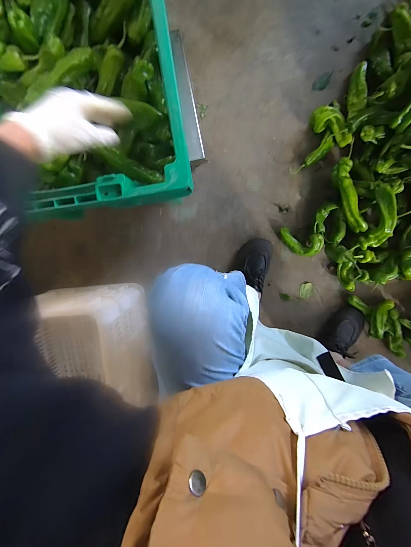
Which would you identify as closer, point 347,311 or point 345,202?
point 345,202

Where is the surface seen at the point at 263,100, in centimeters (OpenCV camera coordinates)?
(16.4, -49.3, 66.5)

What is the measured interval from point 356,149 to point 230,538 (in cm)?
79.0

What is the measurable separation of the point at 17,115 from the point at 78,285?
0.631 meters

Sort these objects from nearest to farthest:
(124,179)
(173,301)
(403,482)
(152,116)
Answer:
(403,482)
(173,301)
(124,179)
(152,116)

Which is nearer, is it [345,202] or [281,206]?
[345,202]

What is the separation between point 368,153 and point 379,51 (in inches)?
10.29

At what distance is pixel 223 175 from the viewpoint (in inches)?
27.53

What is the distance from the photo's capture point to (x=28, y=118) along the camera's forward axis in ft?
0.873

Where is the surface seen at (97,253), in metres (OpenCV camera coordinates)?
(-0.348, -0.066, 0.752)

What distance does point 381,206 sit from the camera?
0.594 meters

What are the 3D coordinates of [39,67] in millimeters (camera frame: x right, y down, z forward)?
(-305, -380, 430)

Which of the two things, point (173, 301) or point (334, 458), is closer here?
point (334, 458)

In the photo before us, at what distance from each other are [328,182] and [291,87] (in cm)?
28.3

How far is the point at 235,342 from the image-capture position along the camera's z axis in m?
0.355

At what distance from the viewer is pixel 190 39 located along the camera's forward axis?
65.1 centimetres

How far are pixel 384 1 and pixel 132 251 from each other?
0.957 m

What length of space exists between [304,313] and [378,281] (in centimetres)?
22.0

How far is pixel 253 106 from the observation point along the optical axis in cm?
67.0

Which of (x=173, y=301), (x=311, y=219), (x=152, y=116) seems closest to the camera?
(x=173, y=301)

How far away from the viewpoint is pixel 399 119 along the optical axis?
20.35 inches

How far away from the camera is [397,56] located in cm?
58.6

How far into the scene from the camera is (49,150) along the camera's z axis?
0.277m
